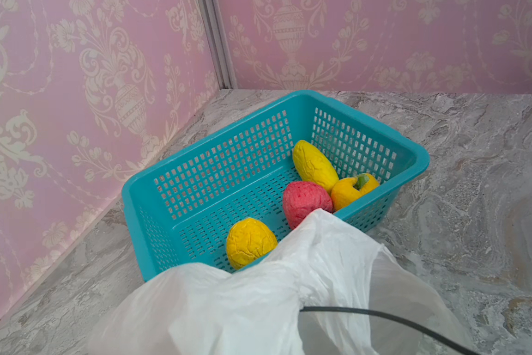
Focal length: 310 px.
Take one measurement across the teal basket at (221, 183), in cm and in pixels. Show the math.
Actual size ~ 37.2 cm
Edges: (126, 222), (407, 139)
Size in the image = sqrt((407 - 126)**2 + (222 - 139)**2) = 293 px
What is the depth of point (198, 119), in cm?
78.2
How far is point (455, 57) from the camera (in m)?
0.61
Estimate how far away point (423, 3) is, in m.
0.58
